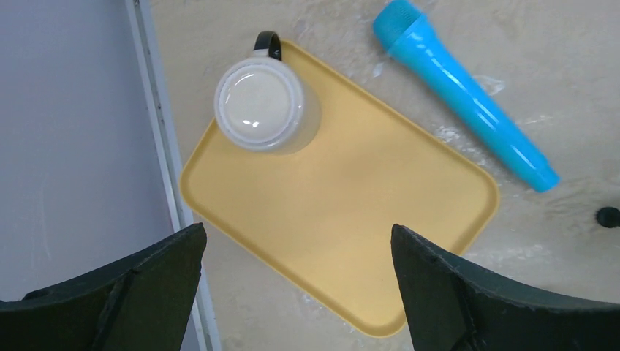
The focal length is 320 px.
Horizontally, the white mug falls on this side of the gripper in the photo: left
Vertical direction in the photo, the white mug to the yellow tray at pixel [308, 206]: down.
